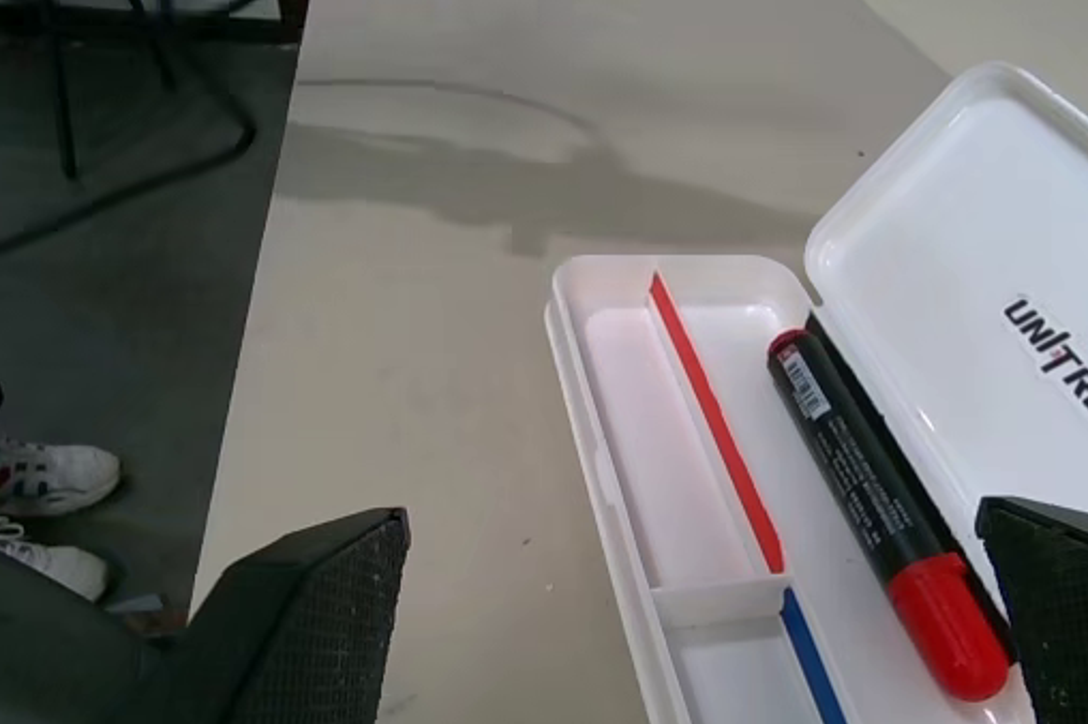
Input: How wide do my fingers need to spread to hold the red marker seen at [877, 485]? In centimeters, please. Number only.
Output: 1.7
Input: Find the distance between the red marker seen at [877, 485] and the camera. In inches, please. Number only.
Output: 8.9
